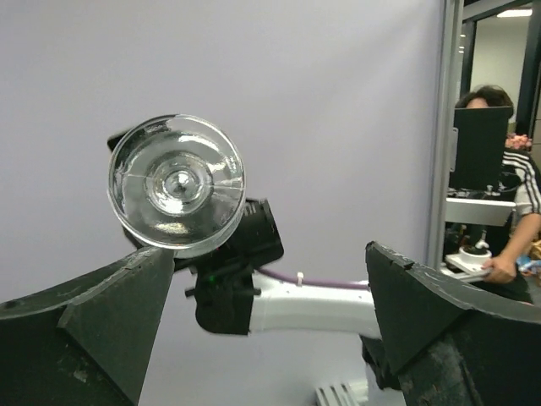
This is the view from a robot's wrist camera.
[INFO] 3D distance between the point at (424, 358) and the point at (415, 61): 29.3 in
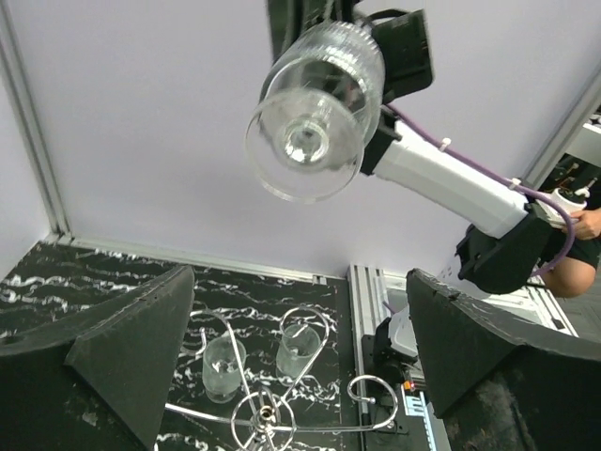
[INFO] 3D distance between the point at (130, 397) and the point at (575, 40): 31.9 in
